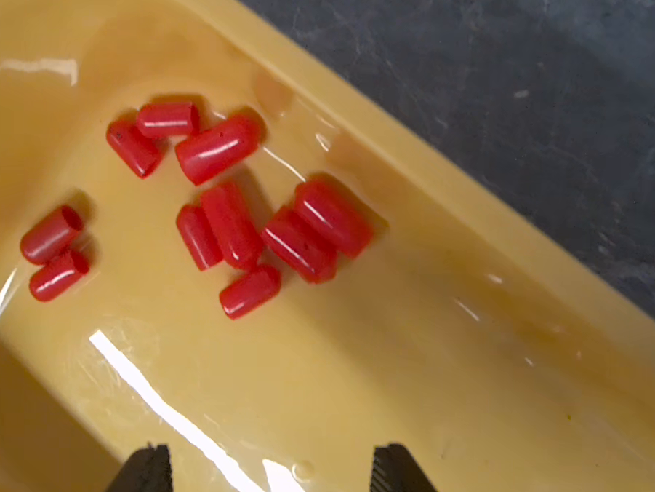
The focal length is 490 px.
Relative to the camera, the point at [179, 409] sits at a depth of 15.1 centimeters.
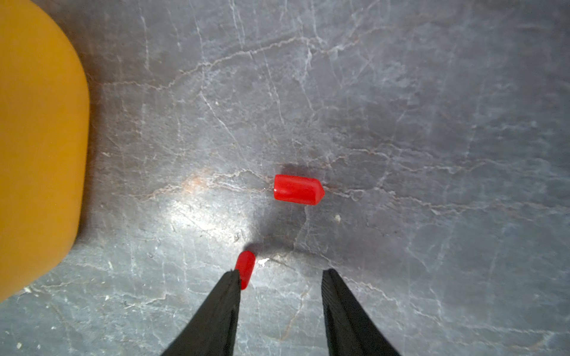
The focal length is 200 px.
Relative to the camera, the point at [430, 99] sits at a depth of 8.8 centimeters.
